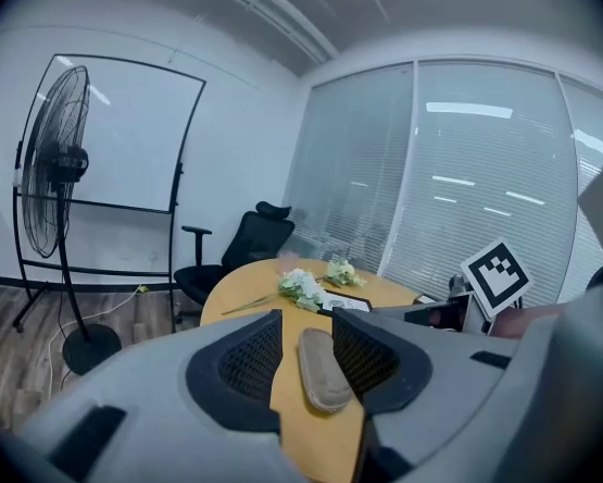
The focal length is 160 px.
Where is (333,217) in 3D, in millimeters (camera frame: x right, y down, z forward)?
(241, -186, 1228)

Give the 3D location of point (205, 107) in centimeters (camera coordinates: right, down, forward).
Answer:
(-80.9, -111.4, 100.6)

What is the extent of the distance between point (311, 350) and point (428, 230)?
0.902 metres

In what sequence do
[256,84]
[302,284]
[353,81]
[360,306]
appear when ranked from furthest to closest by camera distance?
[256,84] > [353,81] > [360,306] > [302,284]

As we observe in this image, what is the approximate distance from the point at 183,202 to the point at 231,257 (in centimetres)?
61.8

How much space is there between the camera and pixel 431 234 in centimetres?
77.4

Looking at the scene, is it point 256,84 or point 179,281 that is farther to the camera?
point 256,84

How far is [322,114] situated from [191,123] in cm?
115.4

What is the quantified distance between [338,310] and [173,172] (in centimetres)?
115.6

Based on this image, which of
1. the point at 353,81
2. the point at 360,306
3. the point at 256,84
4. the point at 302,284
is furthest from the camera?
the point at 256,84

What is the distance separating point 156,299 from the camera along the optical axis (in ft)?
3.703

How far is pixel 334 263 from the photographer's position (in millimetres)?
758

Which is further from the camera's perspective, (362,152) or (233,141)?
(233,141)

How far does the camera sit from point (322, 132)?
4.210ft

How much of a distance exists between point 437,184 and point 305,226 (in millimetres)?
1009

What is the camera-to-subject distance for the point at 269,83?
1.235m

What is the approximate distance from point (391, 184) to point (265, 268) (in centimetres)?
89.8

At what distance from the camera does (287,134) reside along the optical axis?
1.494 metres

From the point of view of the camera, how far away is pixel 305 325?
0.412 meters

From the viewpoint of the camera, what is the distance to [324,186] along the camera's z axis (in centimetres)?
127.9

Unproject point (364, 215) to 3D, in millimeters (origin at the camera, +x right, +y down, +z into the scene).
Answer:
(426, -170, 1059)

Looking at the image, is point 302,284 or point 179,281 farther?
point 179,281

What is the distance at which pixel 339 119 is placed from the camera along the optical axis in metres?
1.161
